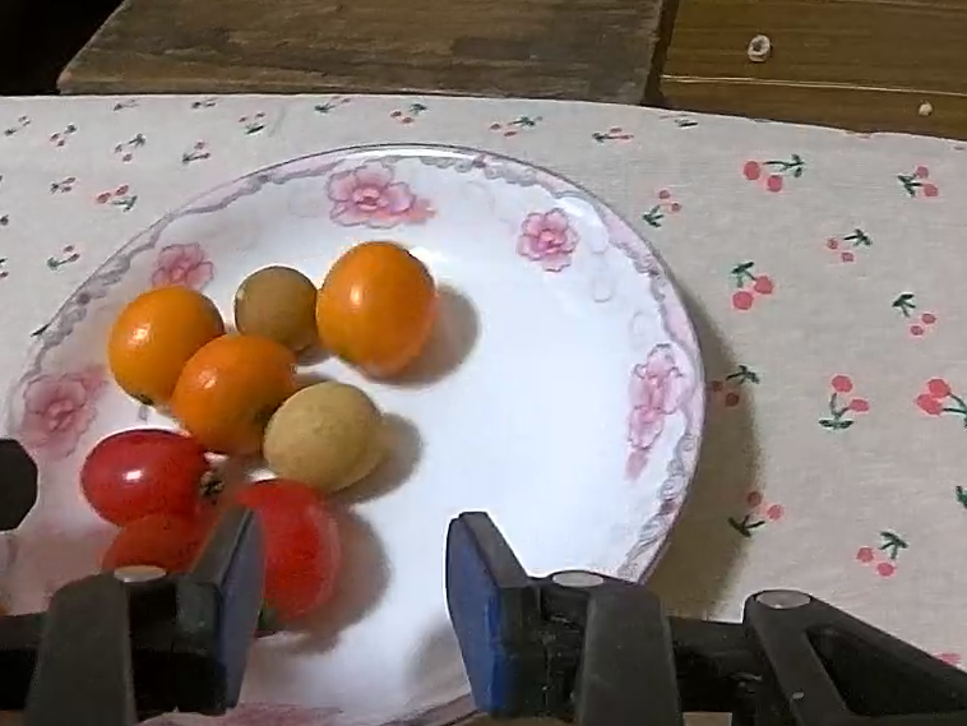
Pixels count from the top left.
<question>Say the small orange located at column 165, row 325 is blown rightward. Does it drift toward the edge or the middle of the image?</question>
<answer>the middle</answer>
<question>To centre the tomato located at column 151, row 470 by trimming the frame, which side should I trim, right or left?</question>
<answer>right</answer>
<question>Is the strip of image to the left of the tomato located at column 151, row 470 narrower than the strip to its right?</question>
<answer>yes</answer>
